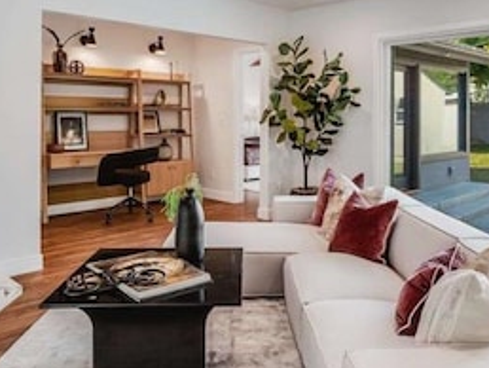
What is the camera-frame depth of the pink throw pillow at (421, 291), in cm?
186.7
